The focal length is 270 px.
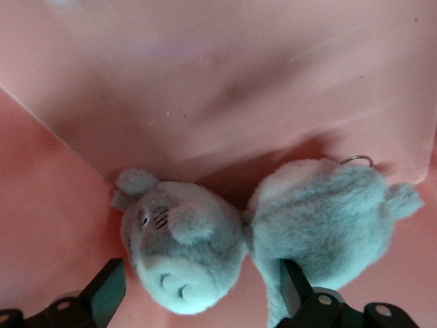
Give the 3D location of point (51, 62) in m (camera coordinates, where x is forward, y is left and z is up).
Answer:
(0.130, 0.084, 0.051)

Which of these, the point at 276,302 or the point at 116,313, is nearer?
the point at 276,302

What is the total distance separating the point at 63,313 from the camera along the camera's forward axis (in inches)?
3.88

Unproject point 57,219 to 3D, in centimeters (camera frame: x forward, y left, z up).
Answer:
(15.5, 9.6, -3.2)

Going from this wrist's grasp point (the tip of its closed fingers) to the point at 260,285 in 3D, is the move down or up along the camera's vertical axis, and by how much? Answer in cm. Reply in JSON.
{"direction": "down", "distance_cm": 3.1}

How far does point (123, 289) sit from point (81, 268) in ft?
0.112

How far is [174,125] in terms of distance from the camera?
15.7 cm

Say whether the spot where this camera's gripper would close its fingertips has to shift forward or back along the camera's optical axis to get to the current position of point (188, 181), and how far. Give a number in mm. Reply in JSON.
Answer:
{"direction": "forward", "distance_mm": 29}

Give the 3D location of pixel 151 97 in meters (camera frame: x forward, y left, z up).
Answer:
(0.143, 0.037, 0.037)

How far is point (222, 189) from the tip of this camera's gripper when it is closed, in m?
0.055

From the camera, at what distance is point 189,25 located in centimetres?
11.8

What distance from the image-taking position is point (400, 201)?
15.4cm

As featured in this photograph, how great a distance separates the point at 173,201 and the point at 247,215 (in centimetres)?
4.8

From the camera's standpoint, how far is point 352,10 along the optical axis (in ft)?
0.370

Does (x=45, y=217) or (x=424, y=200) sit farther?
(x=424, y=200)

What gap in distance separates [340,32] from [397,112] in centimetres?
6.4

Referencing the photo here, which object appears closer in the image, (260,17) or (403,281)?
(260,17)

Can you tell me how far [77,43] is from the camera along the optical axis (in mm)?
123

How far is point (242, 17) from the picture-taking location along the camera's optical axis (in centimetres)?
11.5

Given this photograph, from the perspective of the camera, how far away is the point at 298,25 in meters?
0.117

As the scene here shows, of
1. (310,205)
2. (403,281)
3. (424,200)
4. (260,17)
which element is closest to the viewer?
(260,17)

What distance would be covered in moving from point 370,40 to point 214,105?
0.081 meters

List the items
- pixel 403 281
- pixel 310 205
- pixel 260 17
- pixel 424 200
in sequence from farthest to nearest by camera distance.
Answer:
pixel 424 200 > pixel 403 281 > pixel 310 205 > pixel 260 17

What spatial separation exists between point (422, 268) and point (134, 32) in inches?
8.44

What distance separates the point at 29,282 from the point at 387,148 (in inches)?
8.64

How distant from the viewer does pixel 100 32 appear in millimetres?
119

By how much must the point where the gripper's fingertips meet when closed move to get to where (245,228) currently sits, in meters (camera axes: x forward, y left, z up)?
(0.004, -0.027, 0.019)
